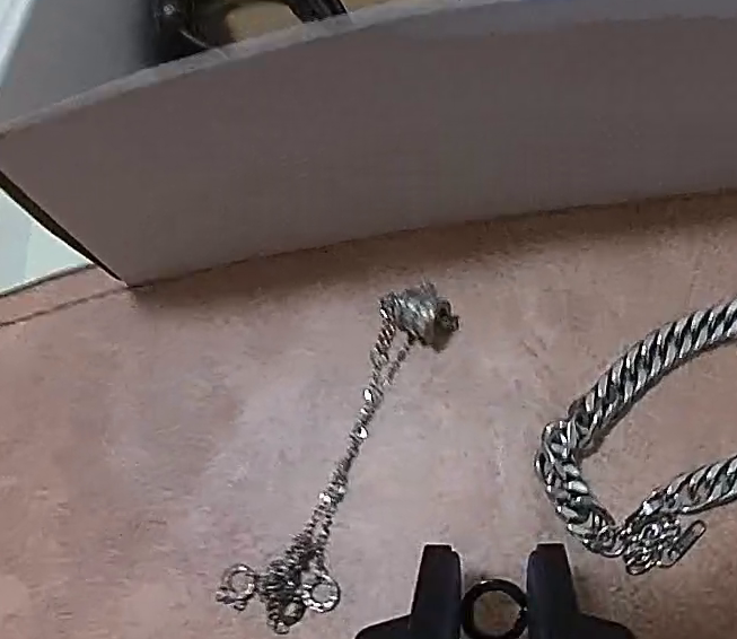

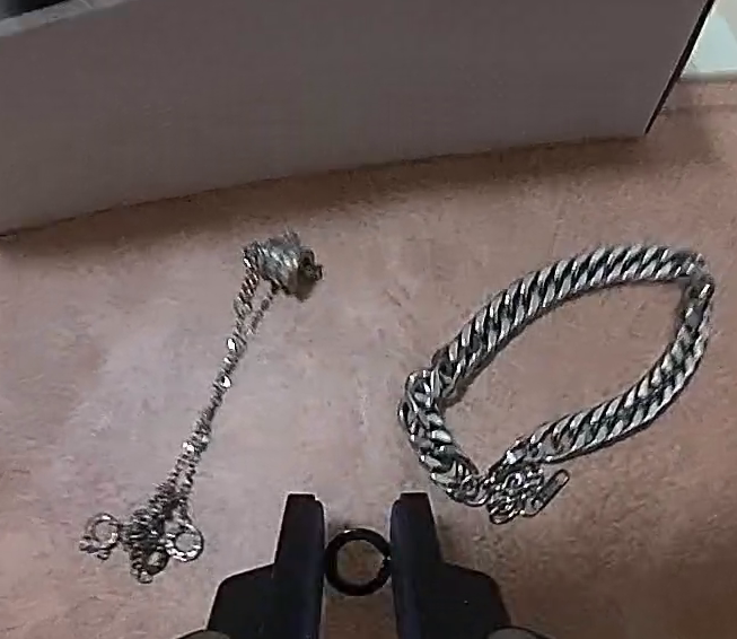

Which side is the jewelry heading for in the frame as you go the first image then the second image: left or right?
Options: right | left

left

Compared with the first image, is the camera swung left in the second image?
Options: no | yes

no

